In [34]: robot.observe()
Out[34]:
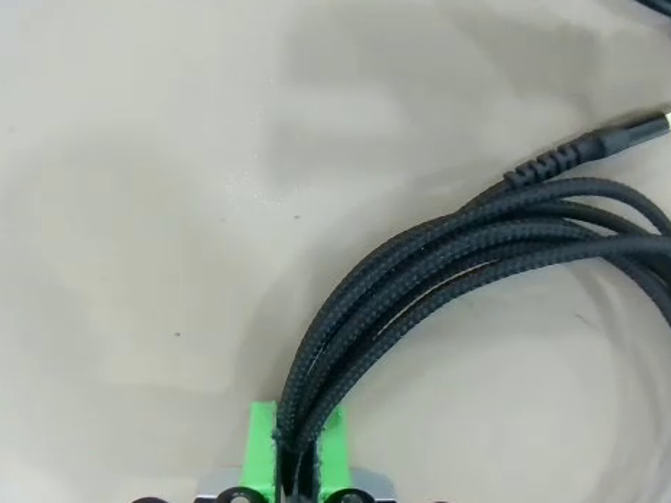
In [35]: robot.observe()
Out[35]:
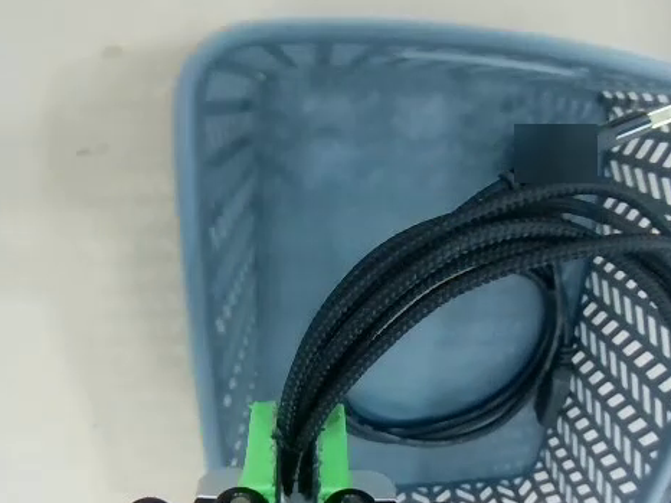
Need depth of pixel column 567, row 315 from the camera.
approximately 12.1 inches

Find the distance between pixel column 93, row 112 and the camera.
approximately 10.9 inches

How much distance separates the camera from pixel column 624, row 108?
approximately 9.8 inches

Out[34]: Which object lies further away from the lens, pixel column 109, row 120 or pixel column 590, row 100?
pixel column 109, row 120

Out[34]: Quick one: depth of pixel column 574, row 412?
approximately 5.7 inches

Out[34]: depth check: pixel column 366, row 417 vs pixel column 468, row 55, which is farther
pixel column 366, row 417

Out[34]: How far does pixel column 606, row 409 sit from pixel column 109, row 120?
approximately 7.2 inches

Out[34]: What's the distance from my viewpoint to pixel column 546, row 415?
approximately 5.8 inches

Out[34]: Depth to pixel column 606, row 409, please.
approximately 5.6 inches

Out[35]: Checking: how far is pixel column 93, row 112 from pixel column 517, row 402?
approximately 12.5 inches

